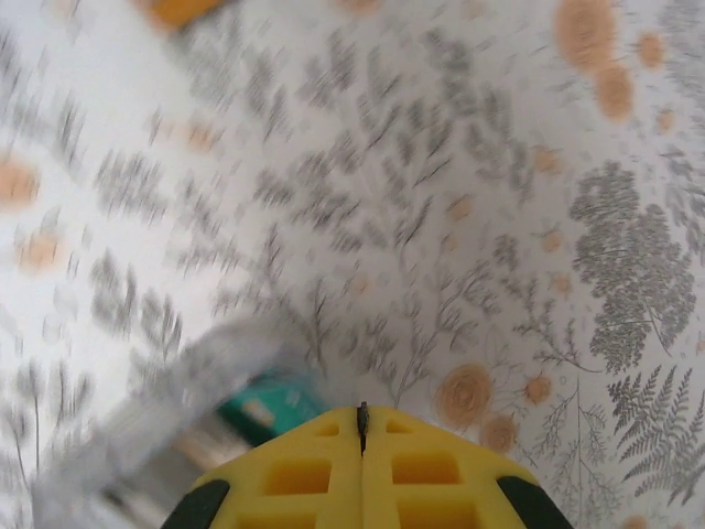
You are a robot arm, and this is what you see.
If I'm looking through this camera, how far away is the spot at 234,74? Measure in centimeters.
18 cm.
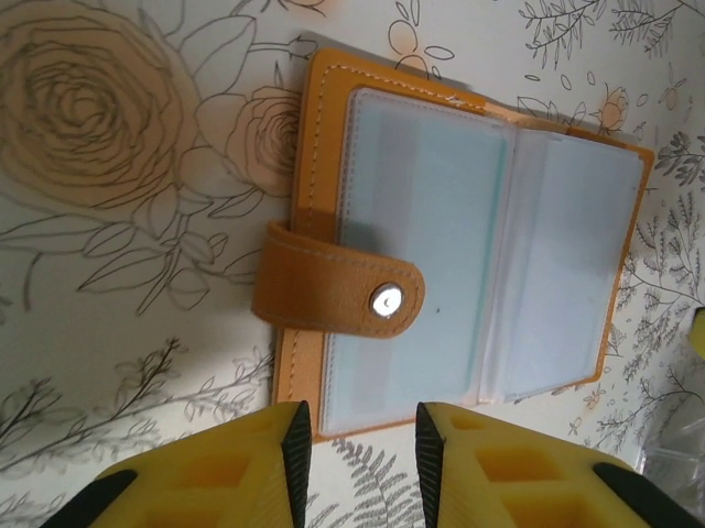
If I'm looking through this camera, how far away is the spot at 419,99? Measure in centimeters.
12 cm.
